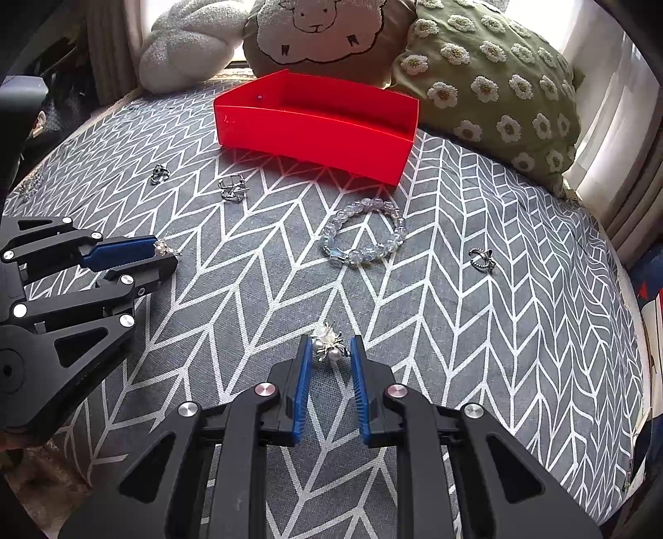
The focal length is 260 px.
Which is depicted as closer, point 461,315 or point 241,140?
point 461,315

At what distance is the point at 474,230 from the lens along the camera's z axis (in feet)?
0.683

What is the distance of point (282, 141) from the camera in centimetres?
22.0

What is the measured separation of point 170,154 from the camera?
0.232m

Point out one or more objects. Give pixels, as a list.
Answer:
- bead bracelet (365,236)

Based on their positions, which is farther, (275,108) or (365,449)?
(275,108)

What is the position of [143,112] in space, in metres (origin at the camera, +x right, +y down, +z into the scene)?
(-0.369, -0.323, 0.322)

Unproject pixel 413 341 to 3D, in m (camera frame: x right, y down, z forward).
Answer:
(0.050, 0.039, 0.144)

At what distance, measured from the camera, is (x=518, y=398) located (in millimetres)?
124

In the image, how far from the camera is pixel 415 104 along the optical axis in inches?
11.18

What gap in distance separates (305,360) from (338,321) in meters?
0.051

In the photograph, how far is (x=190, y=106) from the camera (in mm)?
328

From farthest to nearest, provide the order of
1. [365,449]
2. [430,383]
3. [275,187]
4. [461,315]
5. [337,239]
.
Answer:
[275,187], [337,239], [461,315], [430,383], [365,449]

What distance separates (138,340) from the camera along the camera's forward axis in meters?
0.120

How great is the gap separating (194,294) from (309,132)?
0.548 ft

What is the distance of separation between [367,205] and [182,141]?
0.821 feet

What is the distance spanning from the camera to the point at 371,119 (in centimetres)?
32.0

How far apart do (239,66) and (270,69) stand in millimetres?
276
